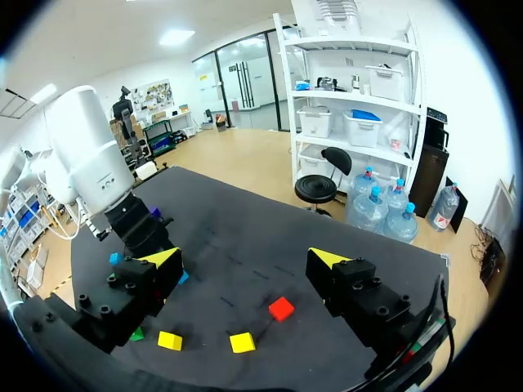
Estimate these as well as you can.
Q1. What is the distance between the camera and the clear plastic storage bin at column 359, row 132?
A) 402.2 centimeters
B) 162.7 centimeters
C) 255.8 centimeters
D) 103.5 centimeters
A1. D

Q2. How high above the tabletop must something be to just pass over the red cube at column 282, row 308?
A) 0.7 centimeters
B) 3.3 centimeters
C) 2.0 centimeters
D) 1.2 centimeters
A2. B

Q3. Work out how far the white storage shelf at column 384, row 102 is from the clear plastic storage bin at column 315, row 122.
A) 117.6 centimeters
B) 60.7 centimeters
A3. B

